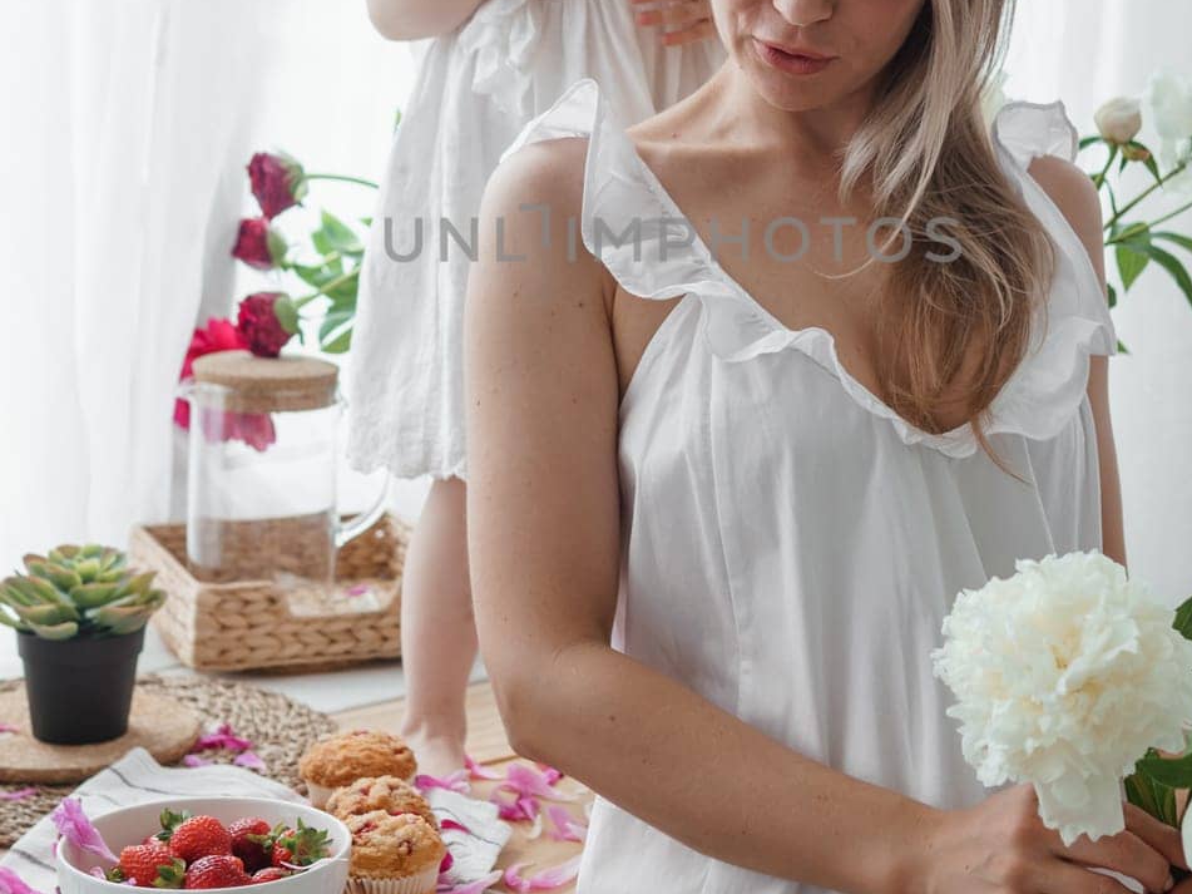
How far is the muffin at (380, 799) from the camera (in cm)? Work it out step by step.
Endpoints: (323, 808), (436, 817)
Actual span ≈ 7.4 cm
Span in pixels = √((436 - 323)² + (817 - 808)²) = 113 px
Focal length ≈ 1900 px
Distance = focal length × actual span / span in pixels = 1900 × 7.4 / 113 = 124.4 cm
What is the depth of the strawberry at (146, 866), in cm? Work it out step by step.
Endpoints: (118, 863), (185, 863)
Actual span ≈ 3.6 cm
Span in pixels = 185 - 118 = 67 px
Distance = focal length × actual span / span in pixels = 1900 × 3.6 / 67 = 102.1 cm
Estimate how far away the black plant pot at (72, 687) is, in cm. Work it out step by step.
Endpoints: (17, 647), (144, 647)
Actual span ≈ 9.6 cm
Span in pixels = 144 - 17 = 127 px
Distance = focal length × actual span / span in pixels = 1900 × 9.6 / 127 = 143.6 cm
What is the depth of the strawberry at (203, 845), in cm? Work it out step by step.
Endpoints: (166, 843), (234, 843)
Actual span ≈ 3.7 cm
Span in pixels = 234 - 166 = 68 px
Distance = focal length × actual span / span in pixels = 1900 × 3.7 / 68 = 103.4 cm
